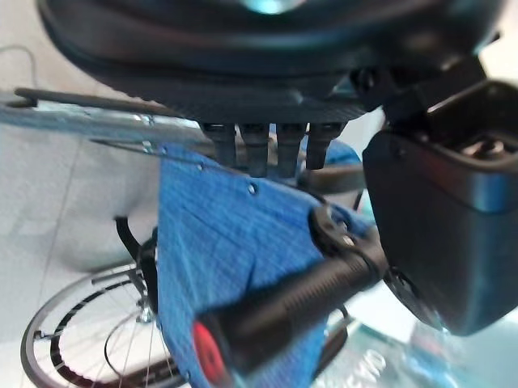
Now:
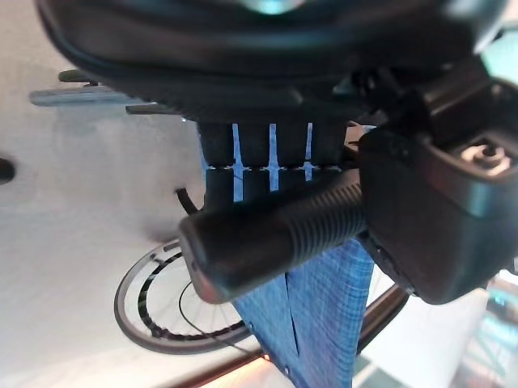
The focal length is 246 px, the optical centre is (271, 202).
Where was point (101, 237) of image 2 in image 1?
[19, 260]
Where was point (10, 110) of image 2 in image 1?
out of view
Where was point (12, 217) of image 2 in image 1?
out of view
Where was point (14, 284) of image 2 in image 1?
out of view
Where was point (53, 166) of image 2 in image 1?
out of view
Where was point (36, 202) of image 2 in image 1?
out of view
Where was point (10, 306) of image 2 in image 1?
out of view
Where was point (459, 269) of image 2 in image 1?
on the gripper
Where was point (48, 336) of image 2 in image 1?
out of view
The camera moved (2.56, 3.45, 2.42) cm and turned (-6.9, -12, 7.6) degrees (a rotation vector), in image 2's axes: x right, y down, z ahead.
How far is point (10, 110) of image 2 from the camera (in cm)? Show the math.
Match in image 1: out of view, so can't triangulate
Estimated depth ≈ 51.7 cm
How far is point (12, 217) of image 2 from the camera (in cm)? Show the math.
Match in image 1: out of view, so can't triangulate
Estimated depth ≈ 56.8 cm
